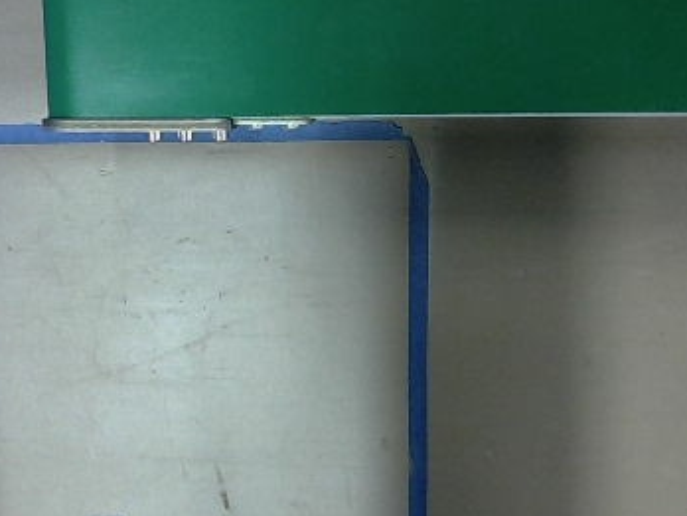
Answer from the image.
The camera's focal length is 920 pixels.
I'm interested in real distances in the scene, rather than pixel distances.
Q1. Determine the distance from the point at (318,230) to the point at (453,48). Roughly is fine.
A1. Approx. 13 centimetres

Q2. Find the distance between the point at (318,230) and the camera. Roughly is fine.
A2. Approx. 47 centimetres

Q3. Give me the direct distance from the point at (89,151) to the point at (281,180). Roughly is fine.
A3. Approx. 10 centimetres

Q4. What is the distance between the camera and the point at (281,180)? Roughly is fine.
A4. Approx. 46 centimetres

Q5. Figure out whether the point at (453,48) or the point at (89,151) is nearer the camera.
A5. The point at (453,48)

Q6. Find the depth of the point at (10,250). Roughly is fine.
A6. Approx. 47 centimetres

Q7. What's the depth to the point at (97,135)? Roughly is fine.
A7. Approx. 46 centimetres

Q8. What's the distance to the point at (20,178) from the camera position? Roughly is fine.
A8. Approx. 46 centimetres

